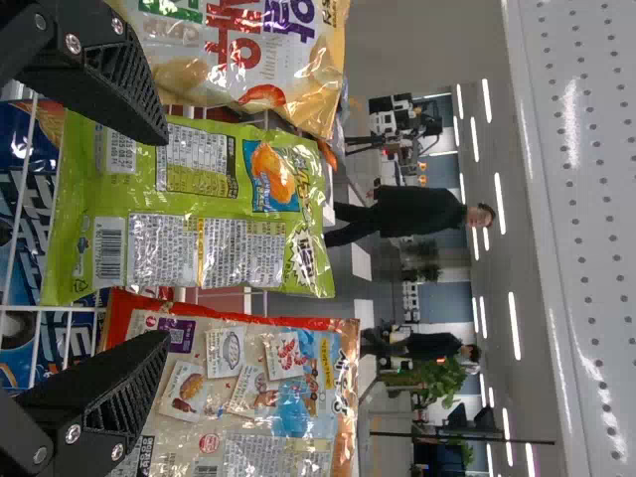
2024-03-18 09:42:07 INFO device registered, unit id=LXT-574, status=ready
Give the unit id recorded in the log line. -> LXT-574
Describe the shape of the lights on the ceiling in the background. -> The ceiling lights are long, thin, straight strips.
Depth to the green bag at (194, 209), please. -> 30.6 centimetres
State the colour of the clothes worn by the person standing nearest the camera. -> The nearest person is wearing black clothes.
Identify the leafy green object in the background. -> The leafy green object is a plant.
